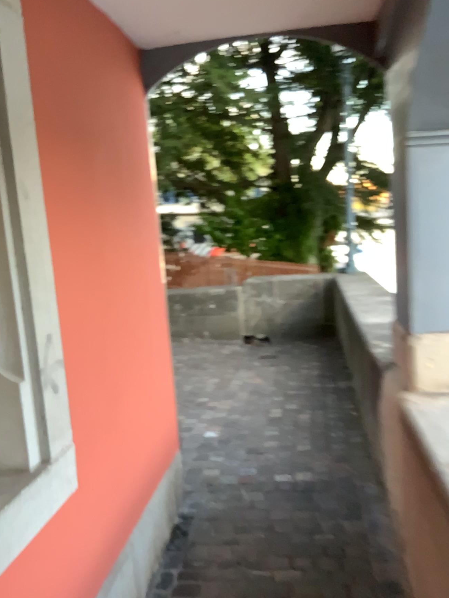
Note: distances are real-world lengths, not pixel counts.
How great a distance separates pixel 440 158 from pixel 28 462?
170 cm

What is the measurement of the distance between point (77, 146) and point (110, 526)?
1.28 meters

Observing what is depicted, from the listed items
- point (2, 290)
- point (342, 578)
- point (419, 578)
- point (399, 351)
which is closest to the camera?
point (2, 290)

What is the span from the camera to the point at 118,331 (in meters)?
2.02

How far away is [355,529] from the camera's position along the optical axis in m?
2.44

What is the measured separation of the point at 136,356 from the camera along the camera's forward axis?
2.13 metres

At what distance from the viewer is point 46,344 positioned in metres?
1.49

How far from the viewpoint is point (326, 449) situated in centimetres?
334

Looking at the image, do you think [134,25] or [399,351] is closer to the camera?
[134,25]

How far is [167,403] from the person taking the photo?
8.78ft

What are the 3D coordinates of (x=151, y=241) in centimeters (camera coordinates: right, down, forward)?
(-28, -23, 217)

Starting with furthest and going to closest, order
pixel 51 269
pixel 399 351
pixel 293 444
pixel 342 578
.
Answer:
pixel 293 444 > pixel 399 351 > pixel 342 578 > pixel 51 269

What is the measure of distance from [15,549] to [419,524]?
1.32m

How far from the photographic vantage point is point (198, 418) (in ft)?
13.4

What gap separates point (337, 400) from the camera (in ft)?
14.0

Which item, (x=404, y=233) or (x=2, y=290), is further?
(x=404, y=233)

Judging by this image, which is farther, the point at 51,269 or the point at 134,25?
the point at 134,25

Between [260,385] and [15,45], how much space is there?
3.87 meters

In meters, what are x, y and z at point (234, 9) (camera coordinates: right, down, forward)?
(0.04, -1.13, 2.16)

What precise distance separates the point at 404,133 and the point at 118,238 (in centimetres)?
114

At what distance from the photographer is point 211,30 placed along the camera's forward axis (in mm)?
2301

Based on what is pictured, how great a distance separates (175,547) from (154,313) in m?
1.04

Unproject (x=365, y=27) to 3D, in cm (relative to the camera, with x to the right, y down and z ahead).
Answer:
(59, -113, 232)
